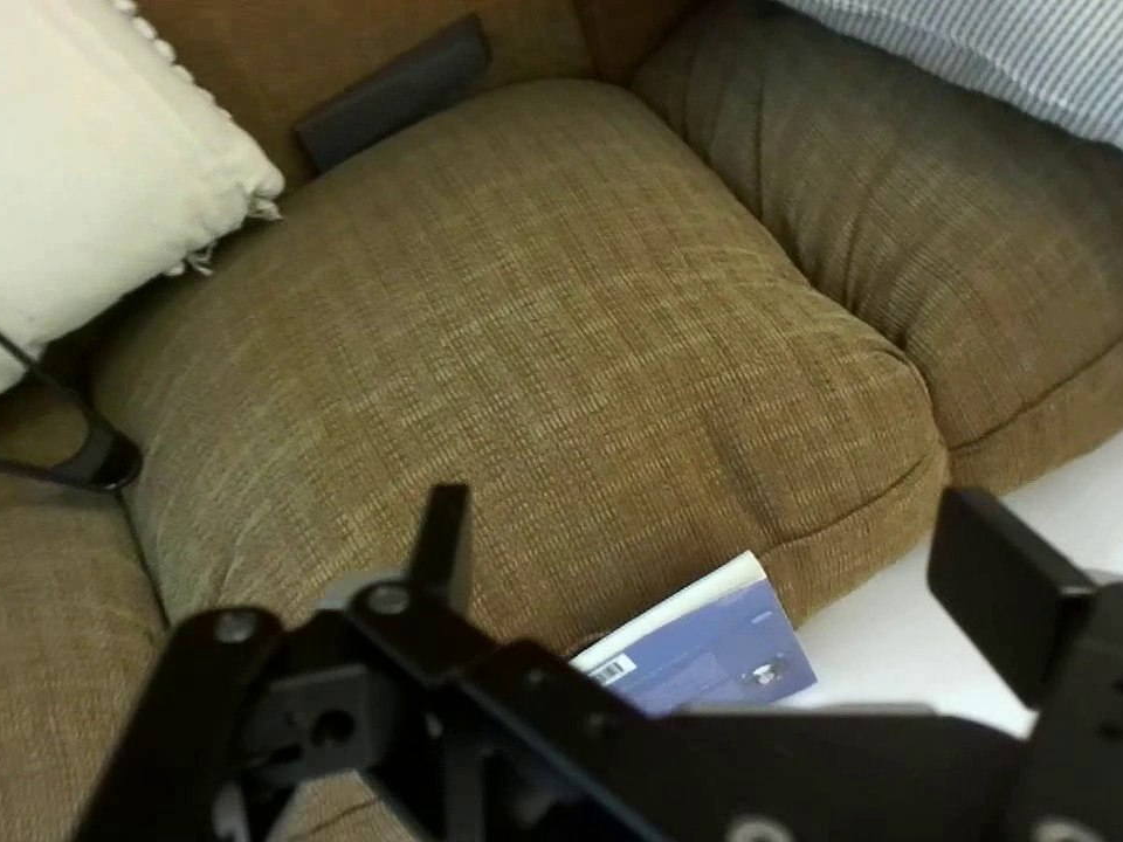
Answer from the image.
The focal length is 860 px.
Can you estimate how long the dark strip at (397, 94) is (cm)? ~18.6 cm
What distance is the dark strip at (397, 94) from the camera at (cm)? ~73.0 cm
